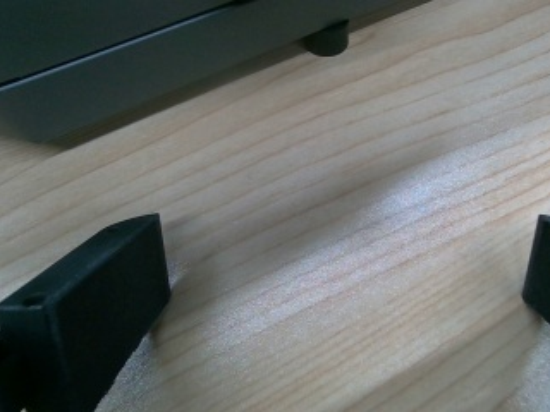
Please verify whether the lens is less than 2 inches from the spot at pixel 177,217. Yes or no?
No.
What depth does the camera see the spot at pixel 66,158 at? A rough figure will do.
6 inches.
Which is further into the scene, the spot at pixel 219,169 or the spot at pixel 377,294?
The spot at pixel 219,169.
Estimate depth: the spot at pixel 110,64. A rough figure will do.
5 inches.
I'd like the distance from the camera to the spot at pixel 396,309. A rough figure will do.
4 inches.
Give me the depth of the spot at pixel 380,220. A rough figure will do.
5 inches.
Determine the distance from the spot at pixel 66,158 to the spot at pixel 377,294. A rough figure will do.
5 inches.
